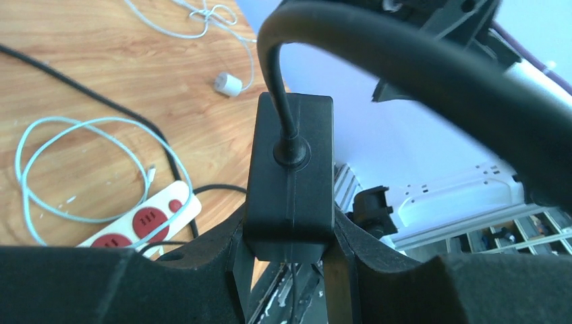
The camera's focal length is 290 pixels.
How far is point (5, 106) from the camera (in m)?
0.260
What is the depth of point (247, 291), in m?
0.106
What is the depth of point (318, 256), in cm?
11.3
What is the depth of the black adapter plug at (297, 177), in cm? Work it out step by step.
Physical size ≈ 3.0 cm
Endpoints: (249, 176), (332, 179)
Size in the image = sqrt((332 - 249)^2 + (179 - 176)^2) = 83 px
Depth = focal length * physical size / size in the image = 290 * 3.0 / 83 = 10.5 cm
